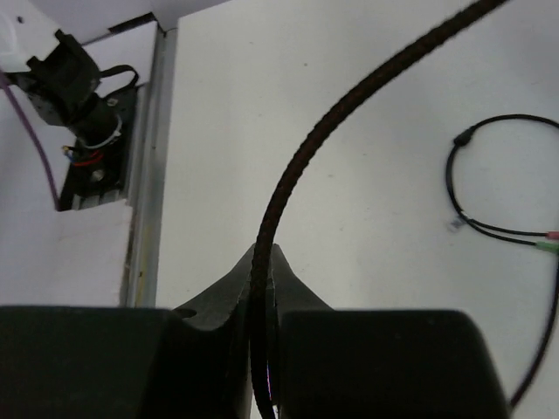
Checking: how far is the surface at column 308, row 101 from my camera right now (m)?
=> Around 0.441 m
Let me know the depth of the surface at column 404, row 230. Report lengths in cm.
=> Around 32.2 cm
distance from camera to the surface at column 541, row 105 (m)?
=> Around 0.350 m
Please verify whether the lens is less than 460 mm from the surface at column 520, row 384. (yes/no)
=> Yes
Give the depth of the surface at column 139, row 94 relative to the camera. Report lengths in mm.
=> Around 547 mm
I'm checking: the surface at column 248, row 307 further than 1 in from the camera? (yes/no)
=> Yes
